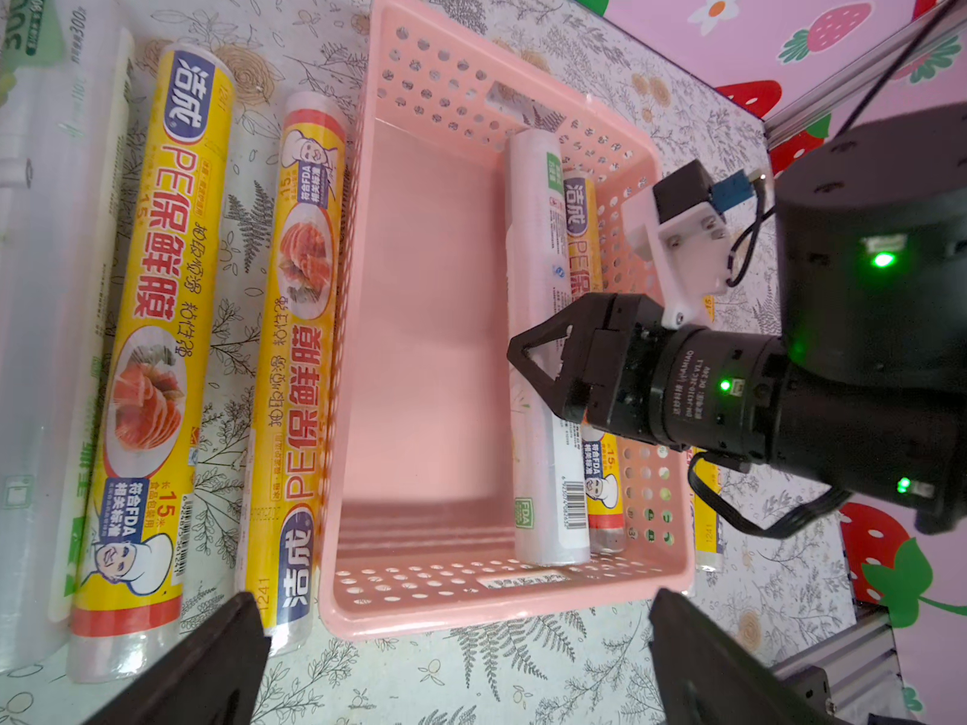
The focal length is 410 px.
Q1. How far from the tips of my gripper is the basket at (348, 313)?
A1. Around 144 mm

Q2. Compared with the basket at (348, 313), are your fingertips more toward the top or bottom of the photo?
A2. Bottom

